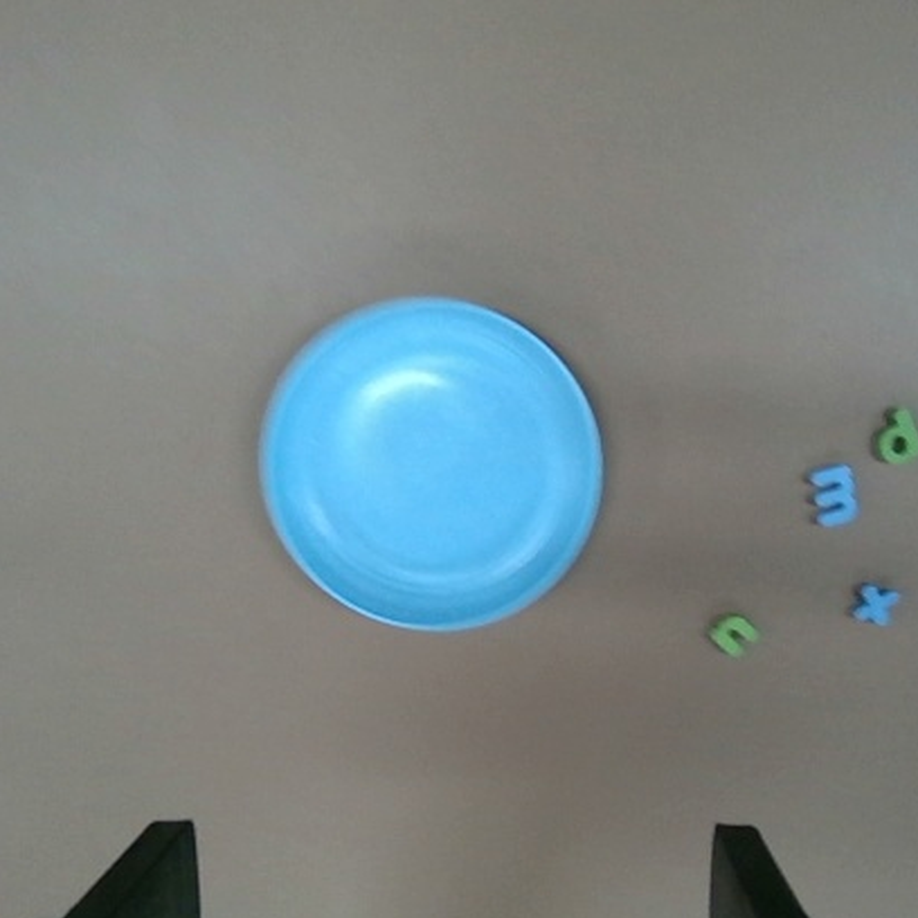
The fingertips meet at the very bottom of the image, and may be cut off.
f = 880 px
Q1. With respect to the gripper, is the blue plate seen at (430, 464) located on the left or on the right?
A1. Left

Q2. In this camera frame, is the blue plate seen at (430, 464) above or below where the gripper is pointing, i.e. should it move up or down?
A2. Up

